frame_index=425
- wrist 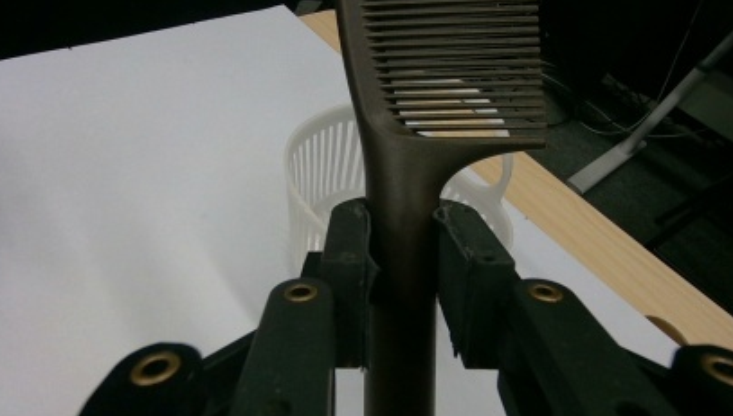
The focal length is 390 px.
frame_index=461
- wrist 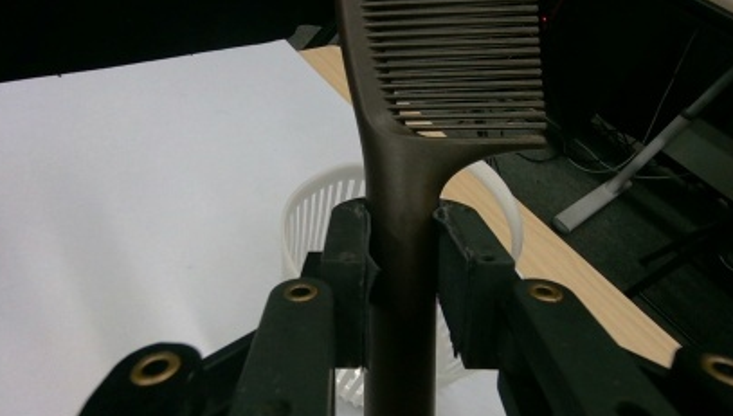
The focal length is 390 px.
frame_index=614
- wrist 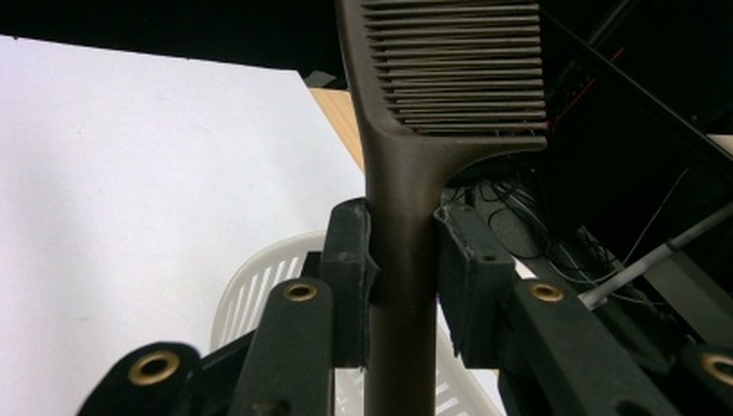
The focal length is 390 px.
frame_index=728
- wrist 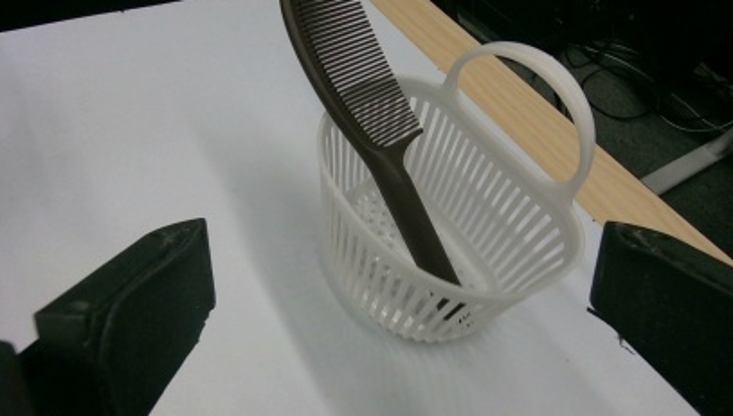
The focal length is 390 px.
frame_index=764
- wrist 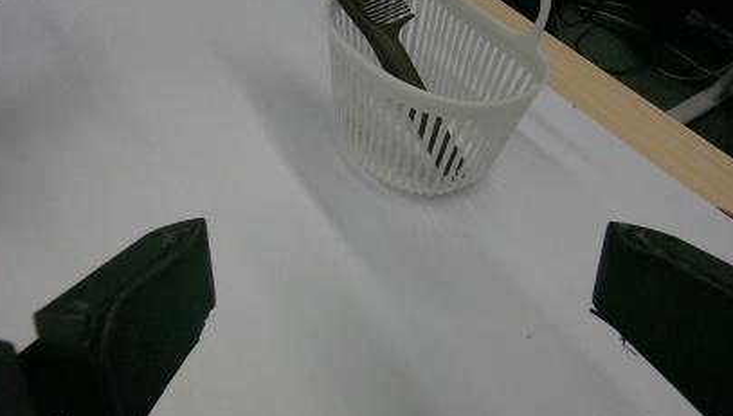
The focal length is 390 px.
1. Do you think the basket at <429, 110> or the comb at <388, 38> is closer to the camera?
I'd say the basket.
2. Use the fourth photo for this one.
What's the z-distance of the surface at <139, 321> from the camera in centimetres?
6.1 centimeters or so.
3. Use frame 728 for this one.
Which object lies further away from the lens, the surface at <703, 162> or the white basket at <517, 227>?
The surface at <703, 162>.
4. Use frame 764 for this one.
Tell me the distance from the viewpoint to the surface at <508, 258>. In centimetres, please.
Approximately 25.3 centimeters.
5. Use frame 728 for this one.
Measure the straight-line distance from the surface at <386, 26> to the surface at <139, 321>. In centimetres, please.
The distance is about 42.1 centimeters.
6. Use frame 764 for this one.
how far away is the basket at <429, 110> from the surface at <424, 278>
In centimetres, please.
It's about 10.2 centimeters.
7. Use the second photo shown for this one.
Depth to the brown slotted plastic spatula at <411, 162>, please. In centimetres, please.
The brown slotted plastic spatula at <411, 162> sits about 8.0 centimeters away.
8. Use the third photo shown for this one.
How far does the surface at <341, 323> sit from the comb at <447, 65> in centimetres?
About 5.9 centimeters apart.
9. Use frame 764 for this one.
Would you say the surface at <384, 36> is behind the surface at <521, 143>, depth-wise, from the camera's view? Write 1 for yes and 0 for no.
0
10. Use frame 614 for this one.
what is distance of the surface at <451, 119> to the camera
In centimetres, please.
Looks like 8.5 centimeters.
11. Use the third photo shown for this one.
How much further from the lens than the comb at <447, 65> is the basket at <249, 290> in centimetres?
The gap is 7.8 centimeters.
